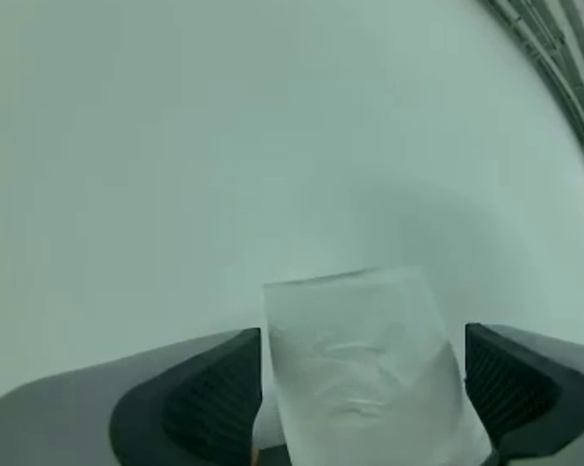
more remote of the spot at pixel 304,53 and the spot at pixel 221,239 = spot at pixel 304,53
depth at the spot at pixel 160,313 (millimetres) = 138
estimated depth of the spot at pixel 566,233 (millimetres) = 460
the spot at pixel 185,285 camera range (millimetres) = 145
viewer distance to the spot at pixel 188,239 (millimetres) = 150
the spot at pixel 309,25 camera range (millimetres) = 208
